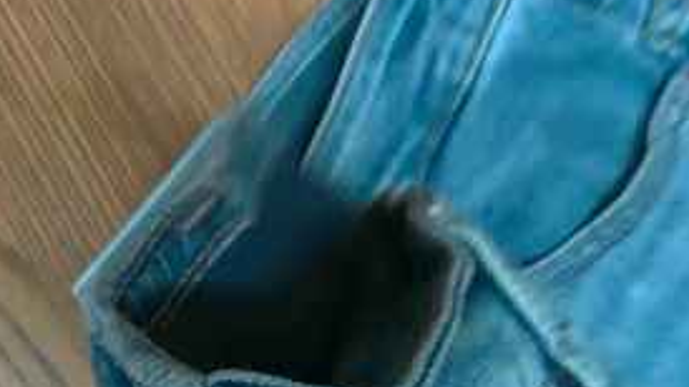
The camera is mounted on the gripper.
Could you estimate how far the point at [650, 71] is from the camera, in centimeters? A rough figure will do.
The point at [650, 71] sits about 28 cm away.

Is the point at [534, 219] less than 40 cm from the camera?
Yes.

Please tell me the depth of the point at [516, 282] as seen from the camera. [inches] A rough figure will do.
It's 10 in away.

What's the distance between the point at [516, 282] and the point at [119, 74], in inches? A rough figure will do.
Around 6 in, point to point.

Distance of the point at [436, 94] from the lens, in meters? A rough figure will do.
About 0.27 m.

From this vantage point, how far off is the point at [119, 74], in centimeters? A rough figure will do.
Somewhere near 26 cm.

